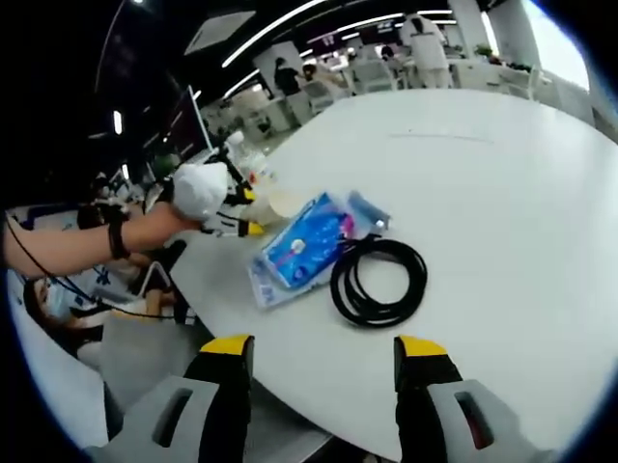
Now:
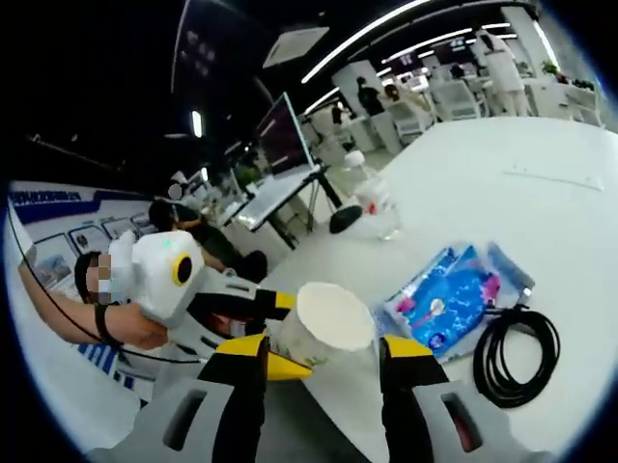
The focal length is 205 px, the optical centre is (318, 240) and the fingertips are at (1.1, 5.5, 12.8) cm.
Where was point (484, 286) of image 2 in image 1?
[342, 225]
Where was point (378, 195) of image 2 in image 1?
[256, 166]
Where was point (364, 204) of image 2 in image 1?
[246, 175]
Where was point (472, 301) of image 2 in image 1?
[330, 238]
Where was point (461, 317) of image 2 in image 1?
[319, 252]
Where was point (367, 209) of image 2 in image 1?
[248, 179]
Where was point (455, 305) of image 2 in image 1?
[314, 243]
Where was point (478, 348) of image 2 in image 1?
[333, 275]
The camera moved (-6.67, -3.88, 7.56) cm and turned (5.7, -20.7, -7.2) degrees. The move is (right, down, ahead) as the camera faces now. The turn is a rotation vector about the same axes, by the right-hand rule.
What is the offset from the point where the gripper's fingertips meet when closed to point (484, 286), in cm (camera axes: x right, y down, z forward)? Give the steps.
Match in image 1: (342, 225)
Lens distortion: too large to triangulate
Estimated depth ≈ 18.1 cm
Right of the camera ≈ 19.8 cm
Down from the camera ≈ 5.6 cm
Offset = (right, down, depth) - fingertips = (19.8, 5.6, 18.1) - (1.1, 5.5, 12.8) = (18.7, 0.1, 5.3) cm
Would closing now pinch that exact spot? no
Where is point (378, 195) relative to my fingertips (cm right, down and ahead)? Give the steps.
Match in image 1: (256, 166)
Lens distortion: too large to triangulate
Estimated depth ≈ 33.4 cm
Right of the camera ≈ 10.1 cm
Down from the camera ≈ -7.8 cm
Offset = (right, down, depth) - fingertips = (10.1, -7.8, 33.4) - (1.1, 5.5, 12.8) = (9.0, -13.3, 20.6) cm
Would closing now pinch that exact spot? no
